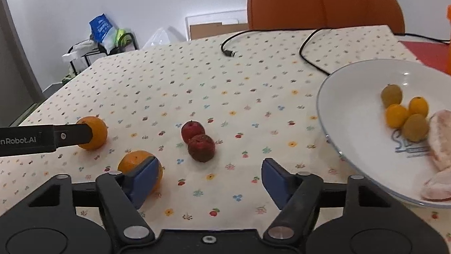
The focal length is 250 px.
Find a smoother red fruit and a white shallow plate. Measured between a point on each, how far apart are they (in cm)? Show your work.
Smoother red fruit: at (190, 129), depth ≈ 24.4 cm
White shallow plate: at (350, 106), depth ≈ 22.2 cm
Difference across the image ≈ 16.4 cm
Depth difference = 24.4 − 22.2 = 2.2 cm
Distance = √(difference across the image² + depth difference²) = √(16.4² + 2.2²) = 16.5 cm
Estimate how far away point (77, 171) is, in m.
0.243
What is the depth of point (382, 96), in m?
0.218
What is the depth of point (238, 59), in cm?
40.6
